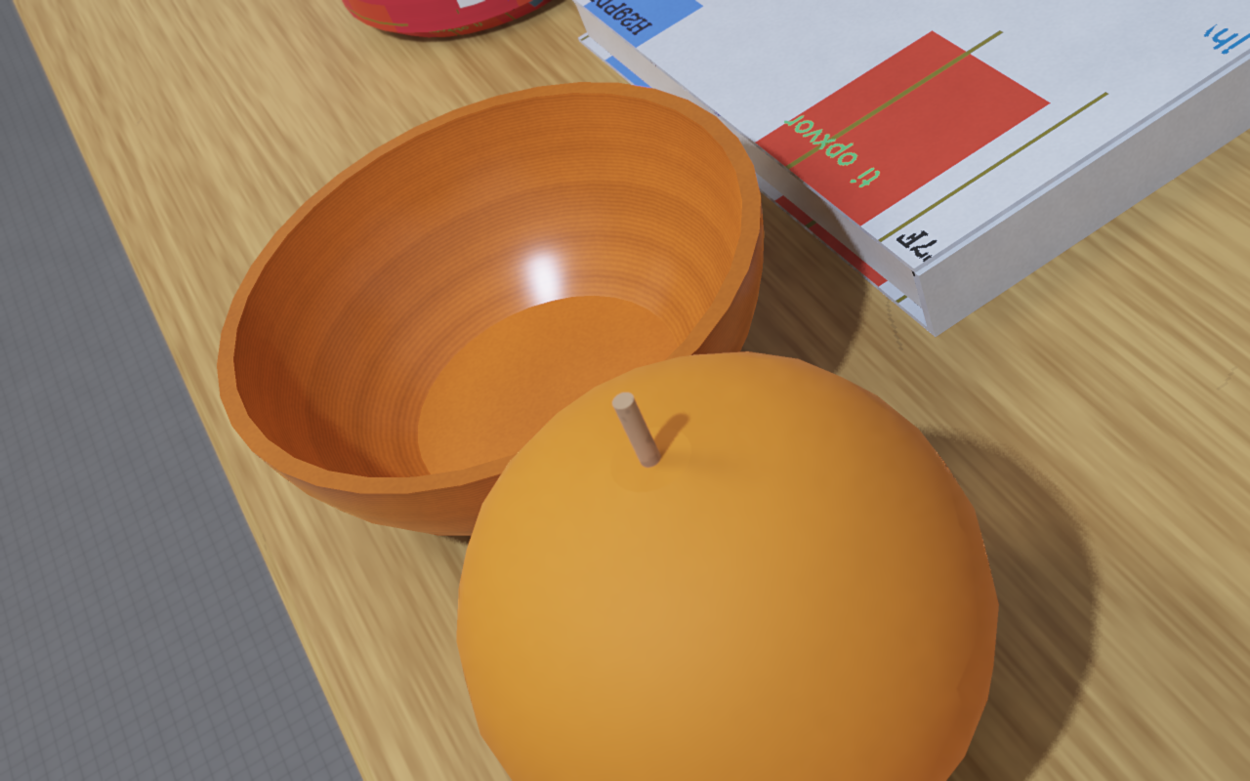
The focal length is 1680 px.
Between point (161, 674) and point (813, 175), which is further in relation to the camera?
point (161, 674)

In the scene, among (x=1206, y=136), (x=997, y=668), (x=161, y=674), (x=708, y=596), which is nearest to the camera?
(x=708, y=596)

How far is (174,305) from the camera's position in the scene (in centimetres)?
35.5

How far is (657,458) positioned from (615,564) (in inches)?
0.54

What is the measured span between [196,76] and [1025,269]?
231mm

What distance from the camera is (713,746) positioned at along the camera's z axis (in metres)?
0.182

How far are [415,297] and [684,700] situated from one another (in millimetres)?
145

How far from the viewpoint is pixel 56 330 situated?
2.018 m

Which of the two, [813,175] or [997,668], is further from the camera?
[813,175]

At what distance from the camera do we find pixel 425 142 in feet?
1.001

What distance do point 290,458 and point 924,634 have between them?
110 millimetres

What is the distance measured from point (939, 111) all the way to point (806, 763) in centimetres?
14.7

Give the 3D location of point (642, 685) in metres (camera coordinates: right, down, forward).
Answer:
(0.002, 0.032, 0.182)

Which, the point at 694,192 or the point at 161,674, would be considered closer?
the point at 694,192

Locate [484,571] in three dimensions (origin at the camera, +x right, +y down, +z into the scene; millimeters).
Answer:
(-17, 22, 200)

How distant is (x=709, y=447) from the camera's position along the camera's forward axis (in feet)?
0.628

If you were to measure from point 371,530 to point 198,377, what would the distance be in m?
0.067

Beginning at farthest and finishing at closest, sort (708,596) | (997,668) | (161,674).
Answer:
1. (161,674)
2. (997,668)
3. (708,596)

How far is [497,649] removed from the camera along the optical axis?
19.5cm

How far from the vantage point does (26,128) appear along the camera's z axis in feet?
7.844

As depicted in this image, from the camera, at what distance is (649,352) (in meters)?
0.292

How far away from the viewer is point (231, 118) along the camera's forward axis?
40.1 cm

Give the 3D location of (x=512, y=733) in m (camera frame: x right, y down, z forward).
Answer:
(-0.013, 0.040, 0.195)
